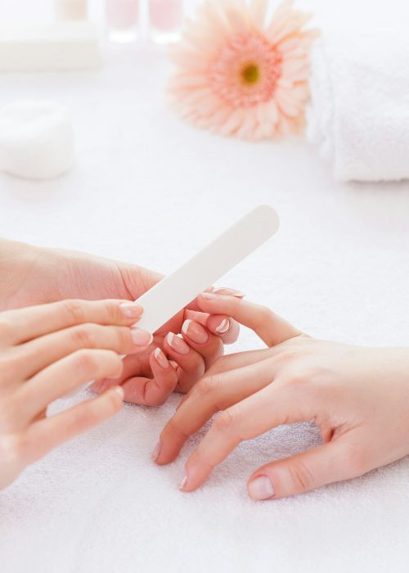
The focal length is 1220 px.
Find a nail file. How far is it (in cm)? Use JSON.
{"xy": [204, 268], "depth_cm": 68.1}
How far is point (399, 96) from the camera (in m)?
0.925
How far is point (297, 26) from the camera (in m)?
0.982
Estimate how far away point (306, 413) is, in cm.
66.7
